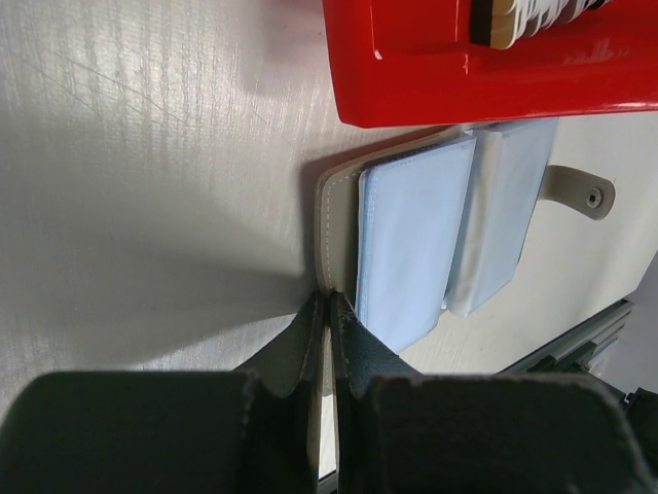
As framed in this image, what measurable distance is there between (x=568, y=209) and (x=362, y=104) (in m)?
0.253

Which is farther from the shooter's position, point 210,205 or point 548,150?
point 548,150

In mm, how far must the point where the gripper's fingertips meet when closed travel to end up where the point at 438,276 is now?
62

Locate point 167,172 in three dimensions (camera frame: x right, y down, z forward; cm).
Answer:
(-4.0, -1.9, 9.4)

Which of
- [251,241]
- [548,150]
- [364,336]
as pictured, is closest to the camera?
[364,336]

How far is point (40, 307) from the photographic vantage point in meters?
0.090

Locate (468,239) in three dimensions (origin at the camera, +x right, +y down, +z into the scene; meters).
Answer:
(0.063, -0.006, 0.183)

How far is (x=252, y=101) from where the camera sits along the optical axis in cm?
9.7

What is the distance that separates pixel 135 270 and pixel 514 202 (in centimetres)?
17.0

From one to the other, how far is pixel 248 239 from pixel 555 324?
38.6 centimetres

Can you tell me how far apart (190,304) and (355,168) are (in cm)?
6.4

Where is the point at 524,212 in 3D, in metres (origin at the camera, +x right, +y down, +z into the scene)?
(0.103, -0.021, 0.209)

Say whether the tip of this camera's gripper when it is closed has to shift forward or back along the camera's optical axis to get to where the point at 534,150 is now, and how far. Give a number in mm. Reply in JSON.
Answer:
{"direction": "forward", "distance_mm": 35}

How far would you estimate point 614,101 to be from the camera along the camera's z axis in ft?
0.232

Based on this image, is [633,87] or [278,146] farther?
[278,146]

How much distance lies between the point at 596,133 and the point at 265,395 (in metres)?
0.288

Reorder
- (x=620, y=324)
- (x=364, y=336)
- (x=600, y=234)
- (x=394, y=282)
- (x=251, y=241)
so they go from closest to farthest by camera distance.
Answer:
(x=364, y=336) < (x=251, y=241) < (x=394, y=282) < (x=600, y=234) < (x=620, y=324)

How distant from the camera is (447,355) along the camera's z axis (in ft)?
0.820

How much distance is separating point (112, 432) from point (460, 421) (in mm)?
24

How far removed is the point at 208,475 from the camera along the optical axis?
0.025 meters

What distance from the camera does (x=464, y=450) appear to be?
26mm

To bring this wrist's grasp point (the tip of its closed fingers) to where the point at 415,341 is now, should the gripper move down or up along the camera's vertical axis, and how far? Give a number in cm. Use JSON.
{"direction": "down", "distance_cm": 2.9}

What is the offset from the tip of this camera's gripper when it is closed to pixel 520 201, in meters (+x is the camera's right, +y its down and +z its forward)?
(0.096, -0.042, 0.047)

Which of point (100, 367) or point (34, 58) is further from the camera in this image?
point (100, 367)

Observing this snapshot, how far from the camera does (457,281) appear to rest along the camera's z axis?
197 mm

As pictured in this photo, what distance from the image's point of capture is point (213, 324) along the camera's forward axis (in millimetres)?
123

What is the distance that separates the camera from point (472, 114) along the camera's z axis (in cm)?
7.5
